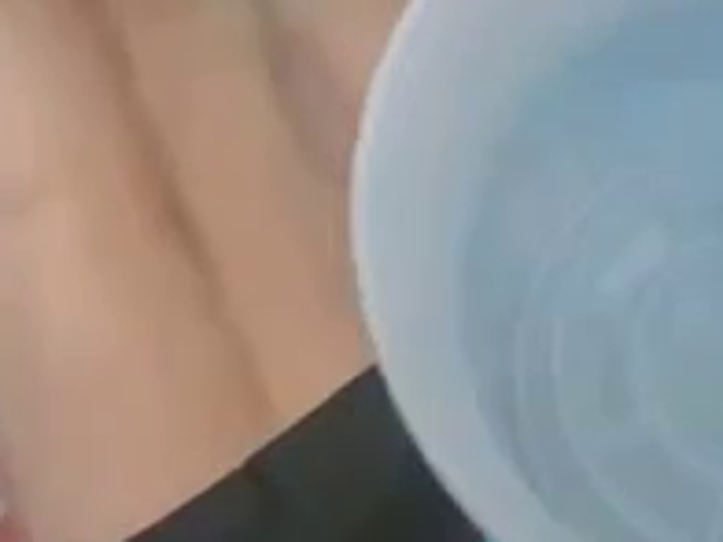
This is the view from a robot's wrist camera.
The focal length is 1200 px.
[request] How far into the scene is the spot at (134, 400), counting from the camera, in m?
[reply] Roughly 0.443 metres.
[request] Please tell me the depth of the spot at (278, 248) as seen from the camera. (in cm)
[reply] Looks like 49.6 centimetres.
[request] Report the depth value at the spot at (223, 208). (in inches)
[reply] The camera is 20.1 inches from the spot at (223, 208).
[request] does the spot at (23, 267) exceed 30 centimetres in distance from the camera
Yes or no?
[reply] yes
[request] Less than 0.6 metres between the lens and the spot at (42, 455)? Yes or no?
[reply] yes
